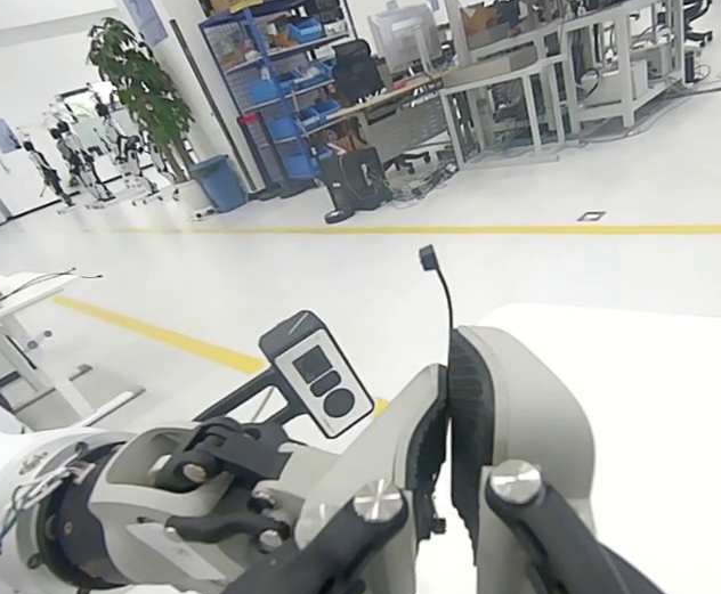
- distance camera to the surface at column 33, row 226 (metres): 6.6
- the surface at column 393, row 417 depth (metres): 0.1
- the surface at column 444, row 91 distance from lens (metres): 4.2
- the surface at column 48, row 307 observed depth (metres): 4.5
